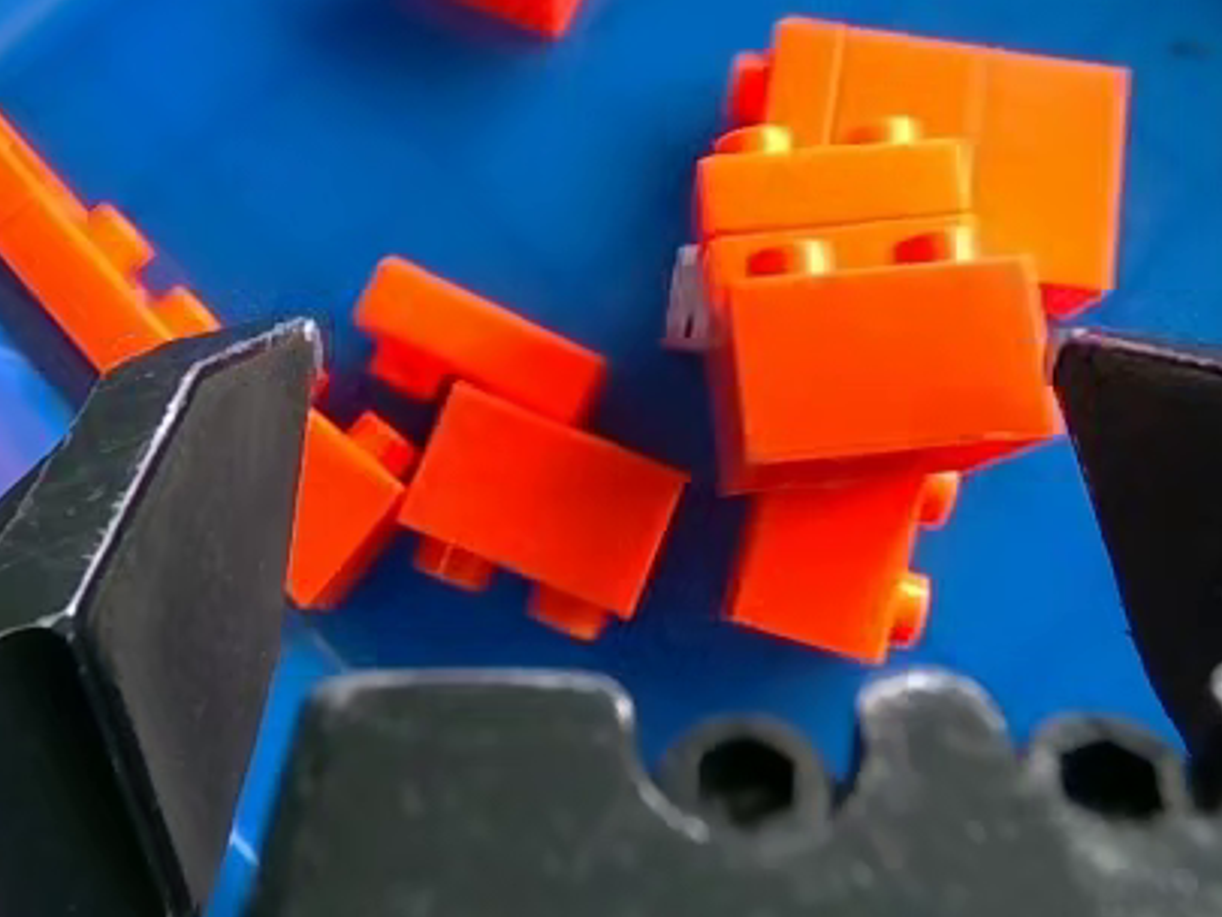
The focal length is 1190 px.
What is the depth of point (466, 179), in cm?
16.8
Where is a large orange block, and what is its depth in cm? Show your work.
Location: (514, 490)
Edge pixels: (420, 465), (650, 563)
Size in pixels = sqrt((650 - 420)**2 + (563 - 465)**2) = 250 px
True size ~ 3.0 cm
Distance from the camera = focal length * true size / size in pixels = 1190 * 3.0 / 250 = 14.3 cm
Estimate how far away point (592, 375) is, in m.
0.149
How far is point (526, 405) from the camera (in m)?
0.145
